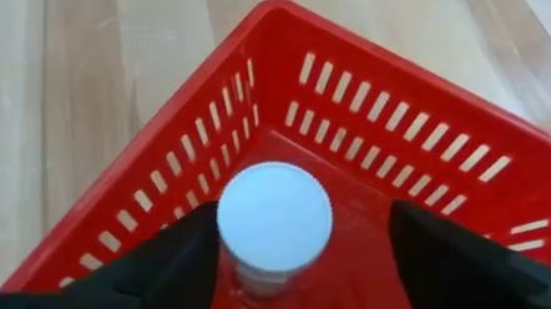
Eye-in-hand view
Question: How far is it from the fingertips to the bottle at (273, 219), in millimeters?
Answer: 12 millimeters

